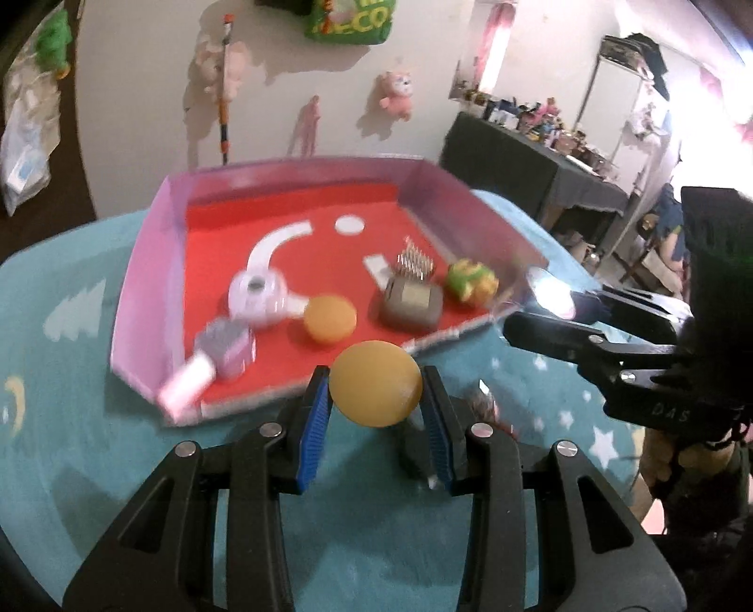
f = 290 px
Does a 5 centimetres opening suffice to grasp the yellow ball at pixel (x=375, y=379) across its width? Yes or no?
Yes.

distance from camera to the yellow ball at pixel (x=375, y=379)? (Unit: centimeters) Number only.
11

